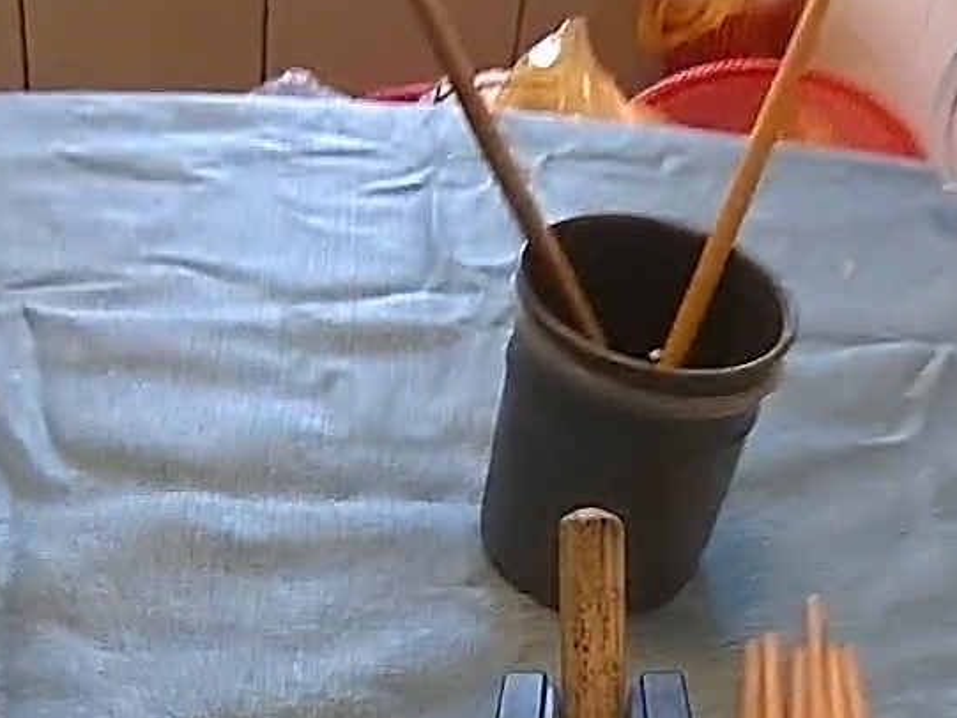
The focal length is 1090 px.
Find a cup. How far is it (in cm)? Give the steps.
Location: (588, 423)
Edges: (503, 397), (746, 435)
Apparent size = √((746 - 503)² + (435 - 397)²) = 246 px
Actual size ≈ 6.9 cm
Depth = focal length · actual size / apparent size = 1090 · 6.9 / 246 = 30.6 cm
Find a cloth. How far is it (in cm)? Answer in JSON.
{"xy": [68, 616], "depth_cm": 29.8}
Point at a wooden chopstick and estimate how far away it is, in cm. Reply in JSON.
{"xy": [814, 16], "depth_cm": 31.6}
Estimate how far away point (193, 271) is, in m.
0.446
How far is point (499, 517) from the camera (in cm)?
33.9
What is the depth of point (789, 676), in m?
0.334
